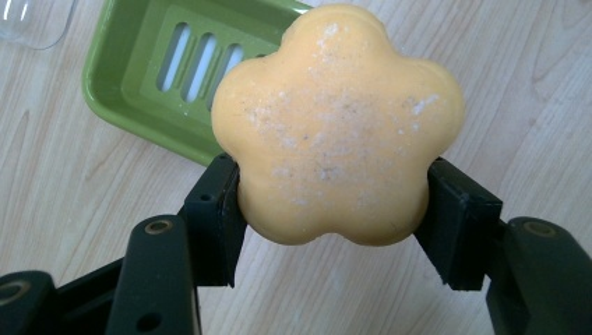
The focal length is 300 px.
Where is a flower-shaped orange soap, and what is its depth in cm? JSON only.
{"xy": [338, 113], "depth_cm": 6.4}
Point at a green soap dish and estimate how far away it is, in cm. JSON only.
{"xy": [169, 43], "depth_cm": 17.7}
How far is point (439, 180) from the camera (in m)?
0.07
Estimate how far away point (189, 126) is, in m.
0.17
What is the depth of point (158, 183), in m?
0.20
